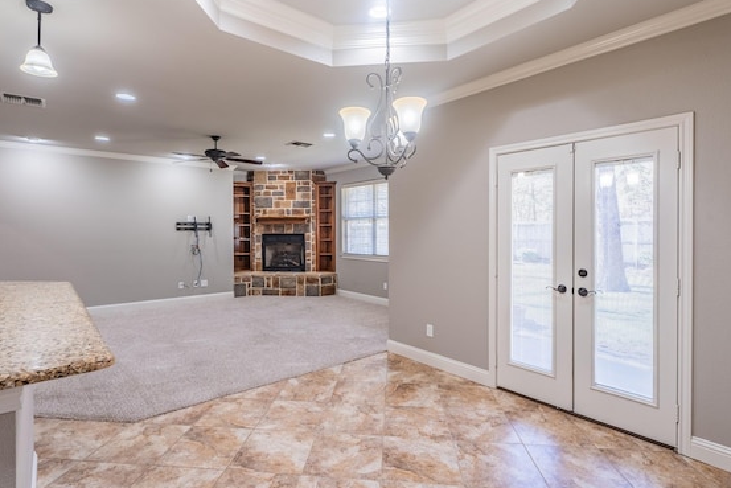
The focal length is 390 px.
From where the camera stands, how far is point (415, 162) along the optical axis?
13.2 ft

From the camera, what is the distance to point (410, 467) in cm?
237

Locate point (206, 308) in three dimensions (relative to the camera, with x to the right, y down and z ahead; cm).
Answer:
(-280, 114, 679)

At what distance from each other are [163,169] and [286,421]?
5701 millimetres

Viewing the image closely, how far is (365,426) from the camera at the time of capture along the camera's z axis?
9.25 feet

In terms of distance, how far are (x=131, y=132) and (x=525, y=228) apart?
4989mm

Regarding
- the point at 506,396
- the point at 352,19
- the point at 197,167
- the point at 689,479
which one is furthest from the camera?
the point at 197,167

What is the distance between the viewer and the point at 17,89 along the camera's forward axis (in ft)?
11.2

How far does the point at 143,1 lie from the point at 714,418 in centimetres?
414

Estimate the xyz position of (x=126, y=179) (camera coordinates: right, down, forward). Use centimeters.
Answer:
(-411, -112, 650)

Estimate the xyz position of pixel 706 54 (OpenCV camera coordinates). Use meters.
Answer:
(2.04, -1.14, 2.35)

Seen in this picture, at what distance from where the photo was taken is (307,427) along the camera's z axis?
279 cm

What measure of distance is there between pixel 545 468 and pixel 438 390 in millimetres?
1137

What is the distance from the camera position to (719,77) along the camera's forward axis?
2308 millimetres

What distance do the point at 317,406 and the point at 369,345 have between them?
5.34 feet

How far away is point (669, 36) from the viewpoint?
2.46 metres

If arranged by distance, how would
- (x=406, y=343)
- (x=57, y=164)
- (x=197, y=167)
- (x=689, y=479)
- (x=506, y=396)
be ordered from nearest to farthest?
(x=689, y=479), (x=506, y=396), (x=406, y=343), (x=57, y=164), (x=197, y=167)

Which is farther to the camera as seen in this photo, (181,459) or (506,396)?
(506,396)

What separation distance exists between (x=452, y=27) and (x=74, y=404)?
166 inches

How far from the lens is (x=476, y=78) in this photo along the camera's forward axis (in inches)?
132

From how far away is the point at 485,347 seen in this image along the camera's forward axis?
139 inches

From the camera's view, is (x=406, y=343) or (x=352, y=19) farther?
(x=406, y=343)
